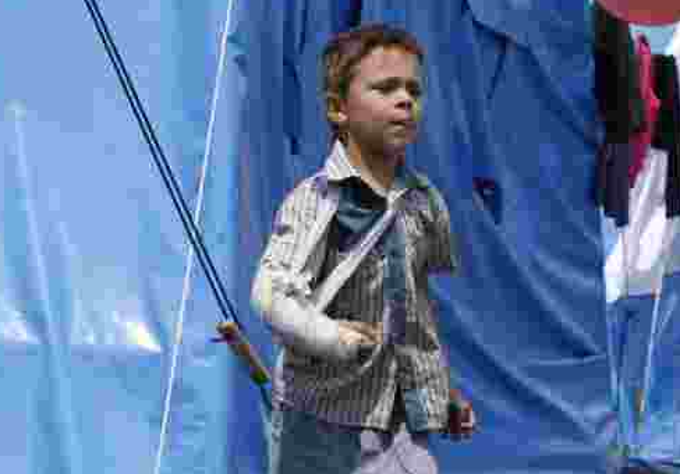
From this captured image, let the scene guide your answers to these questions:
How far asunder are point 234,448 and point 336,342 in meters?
3.39

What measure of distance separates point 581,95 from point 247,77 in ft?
16.1

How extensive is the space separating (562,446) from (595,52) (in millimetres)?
1704

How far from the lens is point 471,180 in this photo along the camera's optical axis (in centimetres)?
1407

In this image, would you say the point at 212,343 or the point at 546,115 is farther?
the point at 546,115

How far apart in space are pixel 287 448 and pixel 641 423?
36.2 ft

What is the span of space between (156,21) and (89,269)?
700mm

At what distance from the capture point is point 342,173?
7.91 meters

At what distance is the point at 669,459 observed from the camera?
60.7 ft

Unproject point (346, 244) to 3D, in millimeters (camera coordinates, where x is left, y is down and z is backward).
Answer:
(-12, 15, -7971)

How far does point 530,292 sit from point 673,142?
3543 mm

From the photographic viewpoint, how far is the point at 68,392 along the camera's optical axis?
10.9 m

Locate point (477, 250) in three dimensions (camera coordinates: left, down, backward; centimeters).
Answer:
(-48, 5, -1412)

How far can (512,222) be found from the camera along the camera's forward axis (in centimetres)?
1463

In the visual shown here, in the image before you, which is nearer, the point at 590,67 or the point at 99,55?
the point at 99,55

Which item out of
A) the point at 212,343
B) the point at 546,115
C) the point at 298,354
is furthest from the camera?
the point at 546,115

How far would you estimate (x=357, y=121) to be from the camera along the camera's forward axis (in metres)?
7.94

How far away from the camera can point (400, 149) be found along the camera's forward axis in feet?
26.4

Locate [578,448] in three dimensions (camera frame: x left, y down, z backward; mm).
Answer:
(-902, 797, -15238)

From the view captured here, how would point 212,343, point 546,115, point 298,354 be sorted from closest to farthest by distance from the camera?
point 298,354
point 212,343
point 546,115

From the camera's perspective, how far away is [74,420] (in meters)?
10.9

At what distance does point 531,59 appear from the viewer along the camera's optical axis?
49.4ft
